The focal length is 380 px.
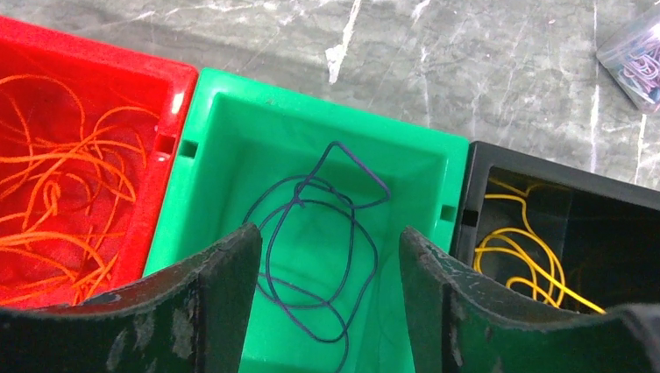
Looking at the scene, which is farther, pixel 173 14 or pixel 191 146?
pixel 173 14

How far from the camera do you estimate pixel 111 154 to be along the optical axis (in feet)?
0.738

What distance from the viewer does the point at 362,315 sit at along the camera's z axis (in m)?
0.229

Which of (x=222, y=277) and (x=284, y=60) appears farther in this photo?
(x=284, y=60)

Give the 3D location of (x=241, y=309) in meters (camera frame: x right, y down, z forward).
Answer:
(-0.029, 0.040, 0.123)

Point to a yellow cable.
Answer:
[517, 255]

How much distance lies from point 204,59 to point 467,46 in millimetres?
174

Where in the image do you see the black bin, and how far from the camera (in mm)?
(579, 194), 177 mm

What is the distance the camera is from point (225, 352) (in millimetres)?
108

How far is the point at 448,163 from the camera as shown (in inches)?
6.45

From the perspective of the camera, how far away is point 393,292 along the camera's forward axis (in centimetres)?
19.0

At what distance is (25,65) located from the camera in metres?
0.173

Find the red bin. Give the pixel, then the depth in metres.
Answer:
(79,62), 0.160 metres

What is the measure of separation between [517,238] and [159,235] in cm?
21.0

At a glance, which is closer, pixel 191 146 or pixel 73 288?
pixel 191 146

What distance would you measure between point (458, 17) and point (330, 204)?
15.8 cm

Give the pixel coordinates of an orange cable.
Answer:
[44,194]

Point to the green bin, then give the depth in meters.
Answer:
(237, 116), 0.179 meters

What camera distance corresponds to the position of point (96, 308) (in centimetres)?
6.8

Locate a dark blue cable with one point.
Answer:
(320,238)

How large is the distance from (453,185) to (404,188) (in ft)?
0.167

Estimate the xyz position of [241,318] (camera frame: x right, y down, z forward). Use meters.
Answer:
(-0.029, 0.043, 0.124)

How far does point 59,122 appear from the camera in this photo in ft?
0.733
